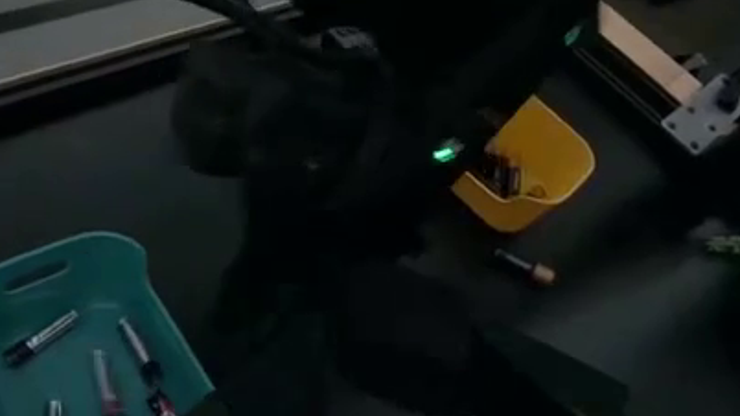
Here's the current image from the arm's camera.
1. Quick one: depth of the point at <685, 372>, in centimeters?
48.3
2. Pick the nearer of the point at <334, 387> and the point at <567, 72>.
point at <334, 387>
3. Which is at less depth: the point at <188, 45> or the point at <297, 131>?
point at <297, 131>
4. Check whether the distance from the camera to the point at <602, 359> is below 20 centimeters. (yes/no)
No.
